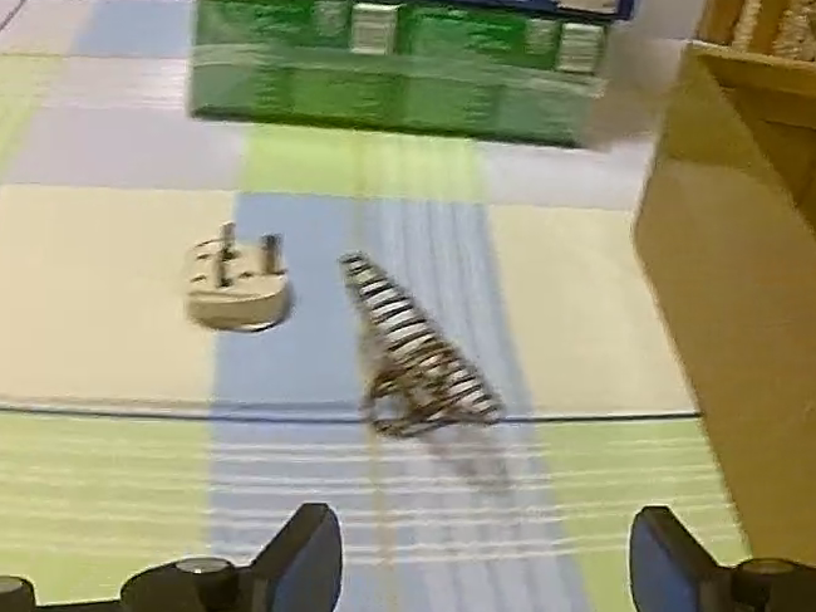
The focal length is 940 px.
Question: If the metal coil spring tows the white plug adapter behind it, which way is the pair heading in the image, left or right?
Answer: Right.

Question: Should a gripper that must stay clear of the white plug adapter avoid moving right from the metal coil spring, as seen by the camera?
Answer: No.

